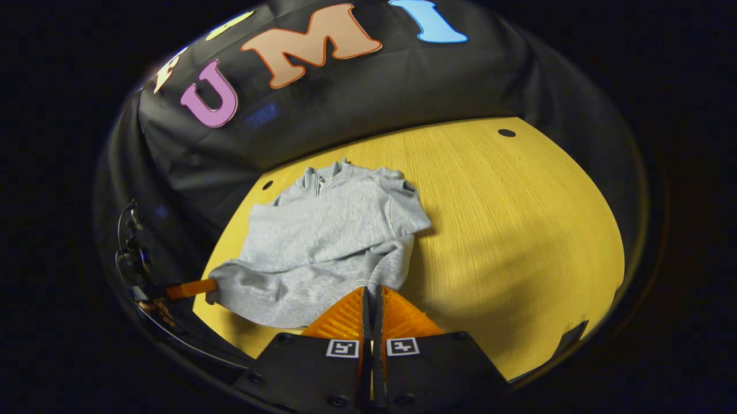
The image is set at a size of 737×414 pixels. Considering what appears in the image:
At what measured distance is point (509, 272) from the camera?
18.2 cm

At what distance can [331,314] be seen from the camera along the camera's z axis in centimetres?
9.7

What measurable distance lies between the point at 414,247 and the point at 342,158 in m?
0.401

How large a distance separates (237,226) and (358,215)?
1.641 ft

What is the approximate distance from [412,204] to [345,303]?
184 millimetres

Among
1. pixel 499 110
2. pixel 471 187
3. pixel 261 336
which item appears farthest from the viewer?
pixel 499 110

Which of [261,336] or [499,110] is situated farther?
[499,110]

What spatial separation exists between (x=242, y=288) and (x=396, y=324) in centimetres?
28.6

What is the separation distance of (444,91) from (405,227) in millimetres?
450

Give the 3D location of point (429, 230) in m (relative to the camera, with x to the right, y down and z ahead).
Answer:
(0.095, 0.035, 0.278)

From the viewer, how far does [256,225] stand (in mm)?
352

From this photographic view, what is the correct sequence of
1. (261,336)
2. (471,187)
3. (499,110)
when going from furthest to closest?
(499,110)
(471,187)
(261,336)

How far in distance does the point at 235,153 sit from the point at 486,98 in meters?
0.905

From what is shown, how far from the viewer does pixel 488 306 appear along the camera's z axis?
165mm

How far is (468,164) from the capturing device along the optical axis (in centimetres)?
35.2

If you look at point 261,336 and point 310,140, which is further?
point 310,140

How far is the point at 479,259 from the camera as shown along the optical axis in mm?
215

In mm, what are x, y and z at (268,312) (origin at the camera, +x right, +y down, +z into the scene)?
(-151, 172, 208)

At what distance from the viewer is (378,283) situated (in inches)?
5.64

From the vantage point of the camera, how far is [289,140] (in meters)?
0.541

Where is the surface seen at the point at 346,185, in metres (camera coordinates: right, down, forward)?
(-0.041, -0.054, 0.330)

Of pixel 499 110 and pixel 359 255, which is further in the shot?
pixel 499 110

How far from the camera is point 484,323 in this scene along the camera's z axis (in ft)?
0.496
